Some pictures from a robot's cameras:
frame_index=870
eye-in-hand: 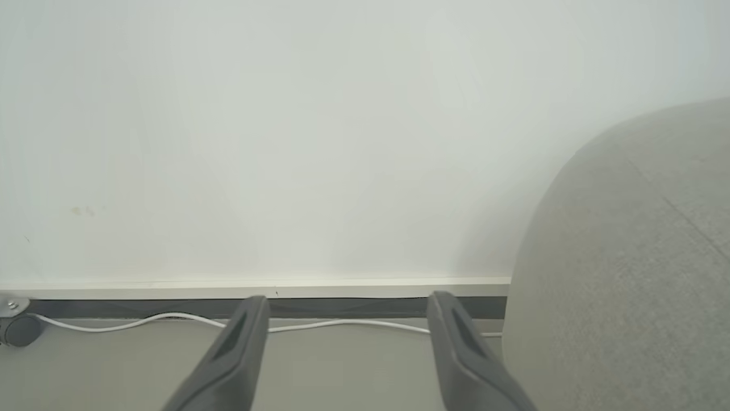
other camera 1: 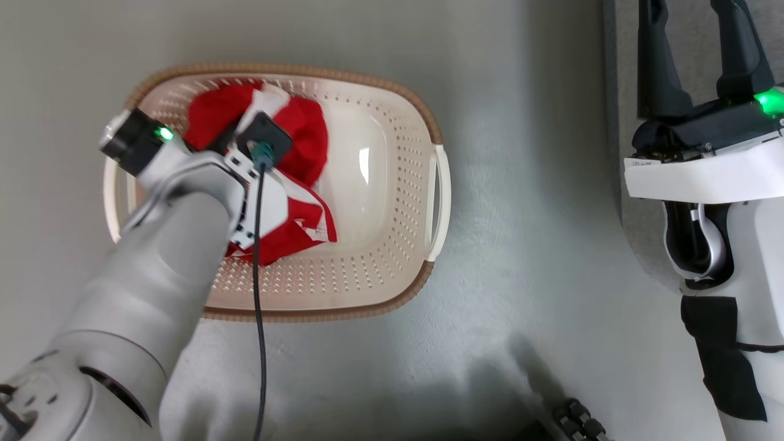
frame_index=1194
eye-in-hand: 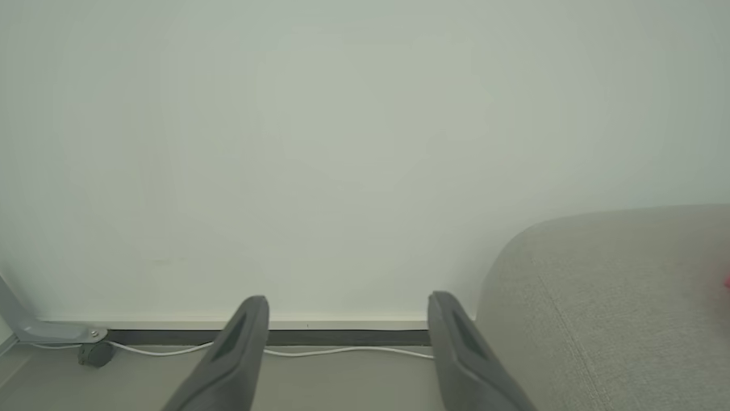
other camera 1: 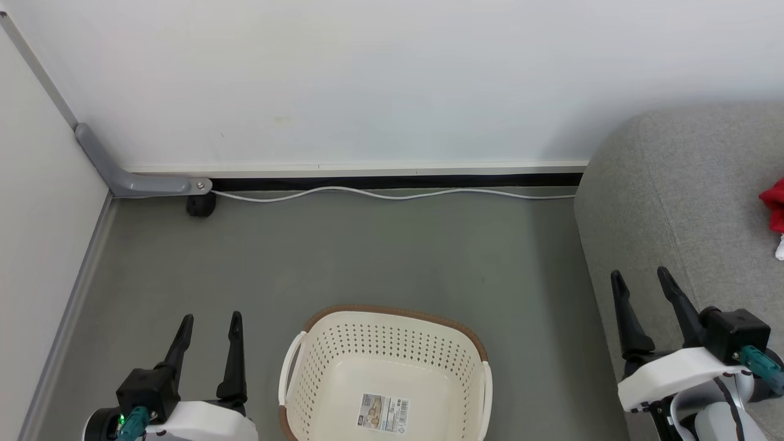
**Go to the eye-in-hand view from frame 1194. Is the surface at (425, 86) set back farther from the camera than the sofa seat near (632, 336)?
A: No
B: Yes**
B

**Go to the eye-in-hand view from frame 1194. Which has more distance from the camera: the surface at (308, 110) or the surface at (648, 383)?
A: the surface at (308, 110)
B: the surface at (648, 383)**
A

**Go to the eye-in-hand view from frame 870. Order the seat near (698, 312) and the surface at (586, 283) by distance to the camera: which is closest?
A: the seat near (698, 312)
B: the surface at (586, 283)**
A

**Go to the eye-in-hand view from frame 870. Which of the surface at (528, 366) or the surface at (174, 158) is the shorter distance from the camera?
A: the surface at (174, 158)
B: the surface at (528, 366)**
B

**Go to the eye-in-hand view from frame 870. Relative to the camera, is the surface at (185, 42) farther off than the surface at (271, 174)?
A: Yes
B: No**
B

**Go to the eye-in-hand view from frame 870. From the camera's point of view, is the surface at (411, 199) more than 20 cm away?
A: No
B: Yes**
B

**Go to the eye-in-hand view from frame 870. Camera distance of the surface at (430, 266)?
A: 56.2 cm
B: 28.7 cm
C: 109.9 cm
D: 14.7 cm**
A

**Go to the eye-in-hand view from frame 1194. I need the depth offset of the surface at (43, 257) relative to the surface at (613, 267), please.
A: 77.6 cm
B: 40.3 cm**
B

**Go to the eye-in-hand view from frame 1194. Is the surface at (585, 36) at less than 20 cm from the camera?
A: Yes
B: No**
B

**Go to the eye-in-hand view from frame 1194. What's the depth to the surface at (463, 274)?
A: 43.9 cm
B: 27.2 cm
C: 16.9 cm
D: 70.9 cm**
D

